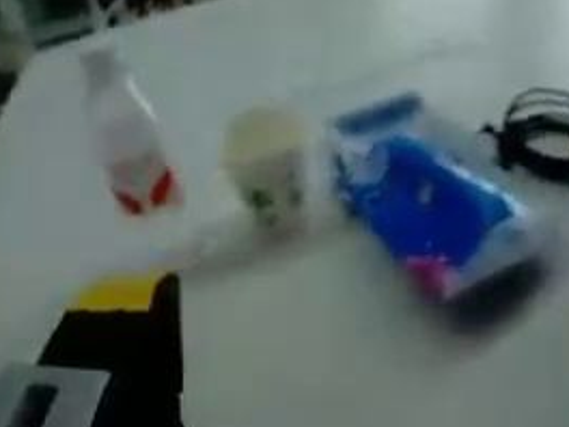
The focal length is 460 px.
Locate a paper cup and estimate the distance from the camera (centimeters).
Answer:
[274, 169], 31.1 centimeters

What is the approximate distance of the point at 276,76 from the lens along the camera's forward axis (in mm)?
580

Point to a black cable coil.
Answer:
(550, 134)

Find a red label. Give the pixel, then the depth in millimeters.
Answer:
(160, 188), 302 millimeters

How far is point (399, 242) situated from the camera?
279mm

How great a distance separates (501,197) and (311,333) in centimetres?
14.4

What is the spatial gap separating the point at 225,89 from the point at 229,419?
1.405 ft

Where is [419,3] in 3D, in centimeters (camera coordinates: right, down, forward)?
(23.1, -37.4, 72.8)

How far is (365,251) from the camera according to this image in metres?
0.328

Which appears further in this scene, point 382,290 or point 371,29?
point 371,29

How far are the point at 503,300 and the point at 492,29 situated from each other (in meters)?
0.495

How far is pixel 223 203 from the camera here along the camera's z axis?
1.323 feet

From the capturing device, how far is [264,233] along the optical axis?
0.362 meters

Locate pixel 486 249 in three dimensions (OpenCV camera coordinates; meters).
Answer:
(0.109, 0.023, 0.237)

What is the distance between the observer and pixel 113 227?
0.404 metres

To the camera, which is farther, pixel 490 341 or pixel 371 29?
pixel 371 29

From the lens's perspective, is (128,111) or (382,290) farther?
(382,290)

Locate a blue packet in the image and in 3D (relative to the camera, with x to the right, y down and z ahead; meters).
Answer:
(429, 218), at (0.093, 0.005, 0.286)

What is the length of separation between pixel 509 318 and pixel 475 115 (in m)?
0.246

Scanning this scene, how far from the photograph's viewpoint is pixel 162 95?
1.967ft

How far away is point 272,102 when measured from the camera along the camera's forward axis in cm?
52.6
